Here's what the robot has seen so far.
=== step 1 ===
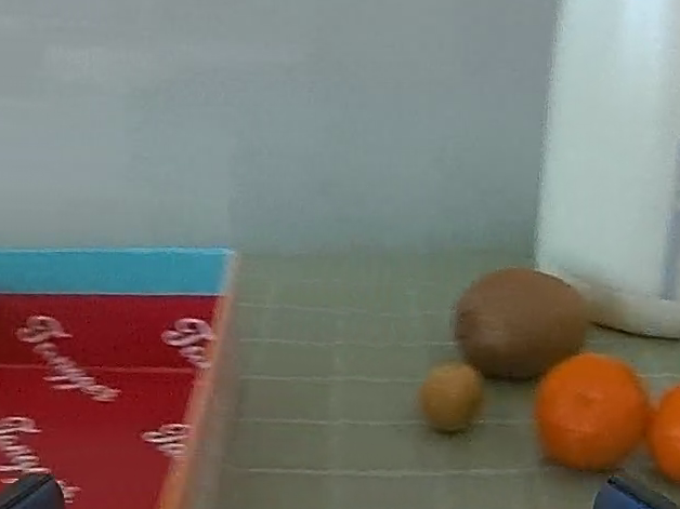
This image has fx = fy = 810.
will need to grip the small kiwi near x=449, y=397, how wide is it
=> Approximately 25 mm
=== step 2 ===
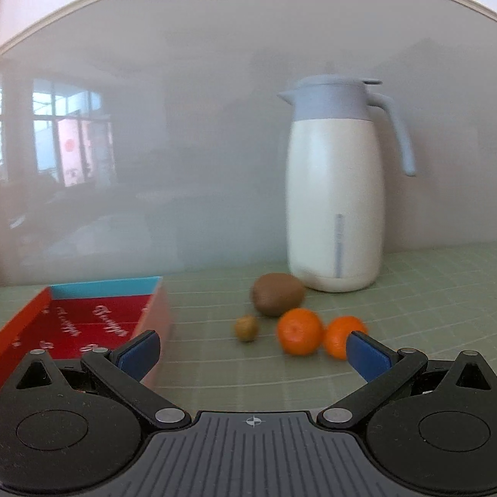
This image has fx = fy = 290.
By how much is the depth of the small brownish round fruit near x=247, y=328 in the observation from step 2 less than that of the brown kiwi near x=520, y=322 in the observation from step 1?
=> 63 mm
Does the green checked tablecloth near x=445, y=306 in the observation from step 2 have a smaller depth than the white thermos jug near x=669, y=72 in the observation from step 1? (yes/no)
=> Yes
